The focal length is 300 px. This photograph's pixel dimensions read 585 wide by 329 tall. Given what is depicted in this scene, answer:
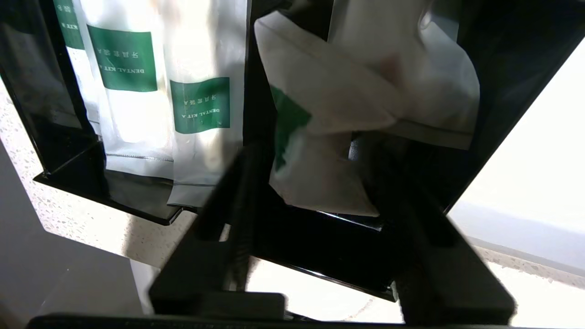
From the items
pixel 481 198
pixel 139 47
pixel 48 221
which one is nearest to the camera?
pixel 139 47

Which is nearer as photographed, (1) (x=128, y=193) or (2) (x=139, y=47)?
(2) (x=139, y=47)

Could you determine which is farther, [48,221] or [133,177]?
[48,221]

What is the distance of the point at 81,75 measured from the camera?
15.5 centimetres

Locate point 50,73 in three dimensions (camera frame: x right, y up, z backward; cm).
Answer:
(-12.4, 4.6, -15.2)

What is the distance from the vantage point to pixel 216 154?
16.9 centimetres

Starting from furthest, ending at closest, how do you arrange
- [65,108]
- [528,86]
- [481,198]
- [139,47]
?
[481,198] → [65,108] → [139,47] → [528,86]

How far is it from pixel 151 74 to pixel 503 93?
143mm

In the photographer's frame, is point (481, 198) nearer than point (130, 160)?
No

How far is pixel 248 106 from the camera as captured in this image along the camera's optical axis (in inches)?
6.05

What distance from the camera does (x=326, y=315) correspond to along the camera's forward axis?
27.1 centimetres

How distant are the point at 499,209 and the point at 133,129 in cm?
26.2

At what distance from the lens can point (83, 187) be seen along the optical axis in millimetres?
170

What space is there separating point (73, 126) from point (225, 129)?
0.095m

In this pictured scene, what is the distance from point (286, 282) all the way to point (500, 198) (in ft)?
0.609

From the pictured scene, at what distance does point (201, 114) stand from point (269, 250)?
79 millimetres

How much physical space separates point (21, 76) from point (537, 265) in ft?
1.055

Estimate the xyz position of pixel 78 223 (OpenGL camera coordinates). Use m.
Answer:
(-0.206, -0.057, -0.286)

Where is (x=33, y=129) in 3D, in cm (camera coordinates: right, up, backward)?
(-13.6, 1.8, -15.6)

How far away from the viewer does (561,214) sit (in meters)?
0.224

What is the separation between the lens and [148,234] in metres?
0.269

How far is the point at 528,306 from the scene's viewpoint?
0.207 meters

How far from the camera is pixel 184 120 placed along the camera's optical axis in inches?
5.76
